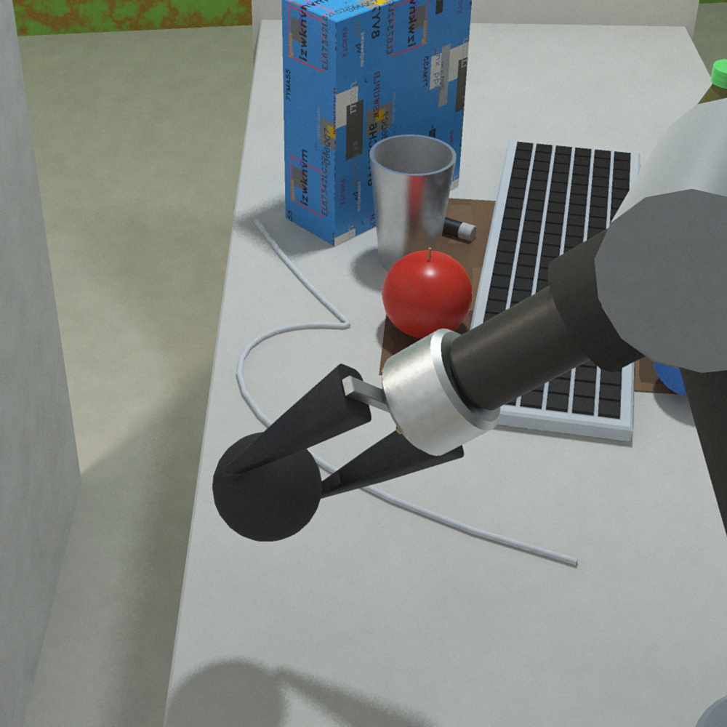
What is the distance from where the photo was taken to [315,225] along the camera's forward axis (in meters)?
1.182

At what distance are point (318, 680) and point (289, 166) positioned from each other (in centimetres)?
53.2

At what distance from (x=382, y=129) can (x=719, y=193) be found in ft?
2.225

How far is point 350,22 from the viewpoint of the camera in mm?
1061

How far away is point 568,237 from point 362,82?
0.227 metres

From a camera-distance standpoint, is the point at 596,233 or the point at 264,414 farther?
the point at 596,233

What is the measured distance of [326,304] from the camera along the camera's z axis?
1.097 meters

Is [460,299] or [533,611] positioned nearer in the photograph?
[533,611]

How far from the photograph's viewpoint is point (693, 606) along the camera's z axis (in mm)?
839

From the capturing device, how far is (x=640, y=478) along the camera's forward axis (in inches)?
36.86

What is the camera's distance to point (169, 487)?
2047 millimetres

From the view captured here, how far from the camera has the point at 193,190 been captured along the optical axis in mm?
2786

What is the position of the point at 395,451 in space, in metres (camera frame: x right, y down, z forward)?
(0.018, 0.049, 0.746)

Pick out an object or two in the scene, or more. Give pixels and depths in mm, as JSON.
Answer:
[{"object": "cup", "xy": [410, 195], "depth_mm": 1080}]

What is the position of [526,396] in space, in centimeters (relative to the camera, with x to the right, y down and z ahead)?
(12.1, 2.4, 98.1)

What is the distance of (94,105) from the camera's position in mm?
3099

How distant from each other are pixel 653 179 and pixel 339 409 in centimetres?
21.6

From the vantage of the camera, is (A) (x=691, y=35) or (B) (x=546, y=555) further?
(A) (x=691, y=35)
